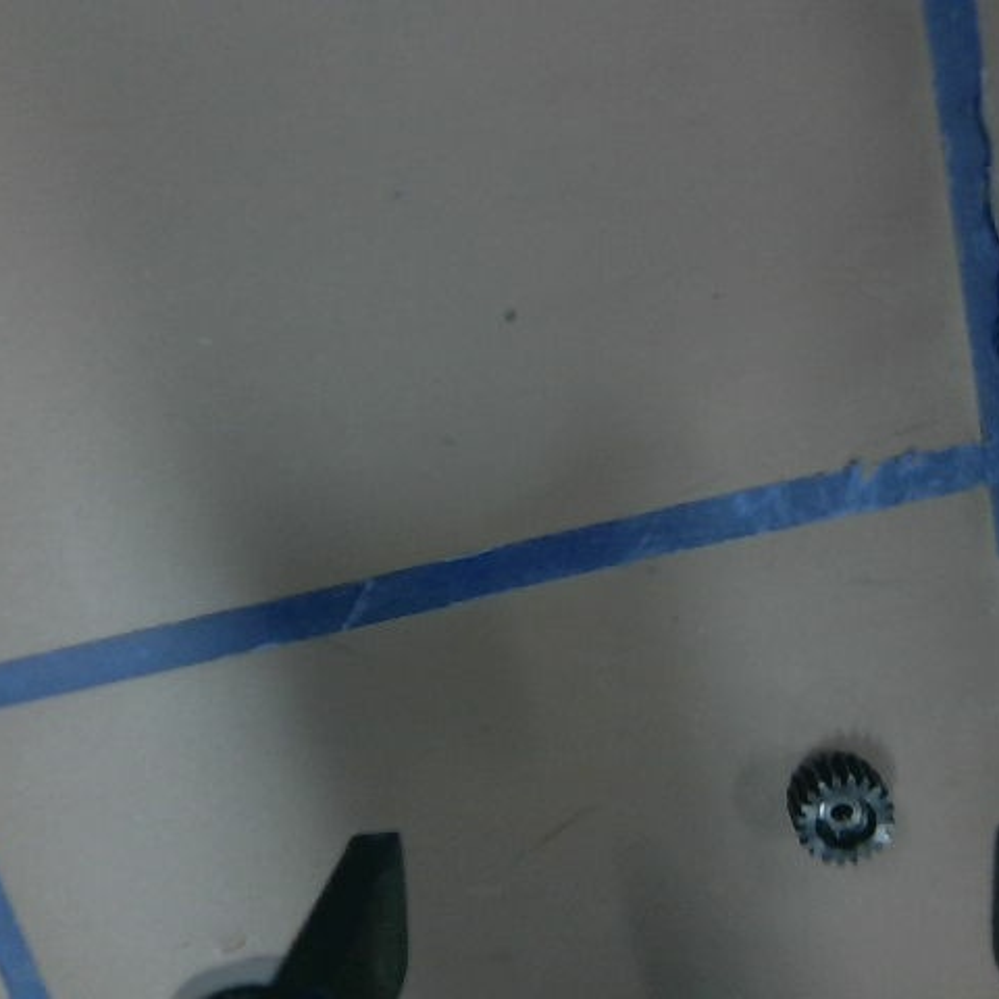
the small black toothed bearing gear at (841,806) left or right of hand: right
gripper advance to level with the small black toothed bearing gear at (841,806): 1.4 in
